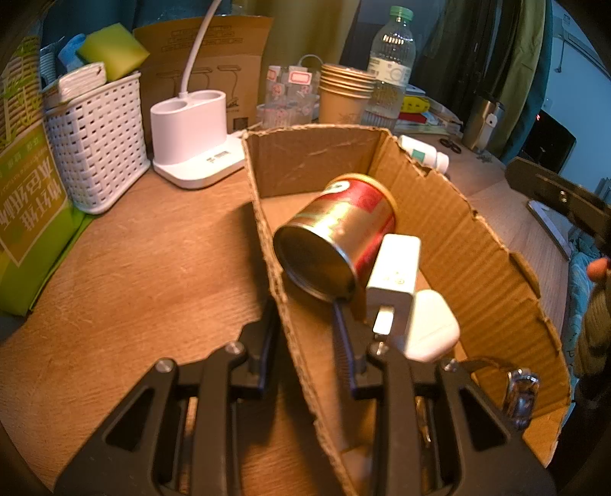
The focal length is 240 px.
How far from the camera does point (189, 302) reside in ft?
0.43

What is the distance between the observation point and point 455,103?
0.77 m

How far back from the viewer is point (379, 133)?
0.18 meters

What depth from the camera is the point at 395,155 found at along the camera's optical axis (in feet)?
0.58

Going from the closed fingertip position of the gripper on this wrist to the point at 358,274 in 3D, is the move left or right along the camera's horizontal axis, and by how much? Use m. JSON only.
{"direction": "right", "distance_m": 0.027}

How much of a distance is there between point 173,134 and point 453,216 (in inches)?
9.82

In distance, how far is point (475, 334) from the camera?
0.389 feet

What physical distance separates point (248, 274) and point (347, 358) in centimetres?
9.2

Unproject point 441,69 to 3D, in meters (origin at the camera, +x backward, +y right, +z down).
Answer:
(-0.704, 0.641, -0.820)

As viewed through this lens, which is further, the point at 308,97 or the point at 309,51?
the point at 309,51

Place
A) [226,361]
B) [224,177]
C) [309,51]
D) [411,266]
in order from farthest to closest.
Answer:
[309,51], [224,177], [411,266], [226,361]

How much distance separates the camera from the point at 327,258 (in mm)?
112

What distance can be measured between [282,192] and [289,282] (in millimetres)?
87

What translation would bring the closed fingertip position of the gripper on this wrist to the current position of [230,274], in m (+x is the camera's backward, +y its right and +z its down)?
(-0.018, -0.048, -0.016)

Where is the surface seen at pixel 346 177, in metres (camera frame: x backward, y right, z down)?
(-0.139, 0.027, -0.042)

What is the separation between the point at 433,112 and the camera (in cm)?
49.1

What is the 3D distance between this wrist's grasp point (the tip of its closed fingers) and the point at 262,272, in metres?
0.04

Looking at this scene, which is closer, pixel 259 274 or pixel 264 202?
pixel 259 274

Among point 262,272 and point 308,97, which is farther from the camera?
point 308,97

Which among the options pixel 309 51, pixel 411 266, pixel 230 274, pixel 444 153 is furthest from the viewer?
pixel 444 153

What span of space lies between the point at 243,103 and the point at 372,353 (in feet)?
1.01

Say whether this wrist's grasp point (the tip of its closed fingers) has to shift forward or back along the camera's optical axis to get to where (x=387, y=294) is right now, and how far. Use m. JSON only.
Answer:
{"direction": "back", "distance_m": 0.037}

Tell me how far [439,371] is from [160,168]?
0.886ft

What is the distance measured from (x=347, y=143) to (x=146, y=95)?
0.24 meters

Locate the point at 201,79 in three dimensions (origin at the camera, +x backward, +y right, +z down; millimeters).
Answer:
(-207, -121, -199)

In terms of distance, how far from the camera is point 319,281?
126mm

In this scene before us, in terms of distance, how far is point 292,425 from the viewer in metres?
0.09
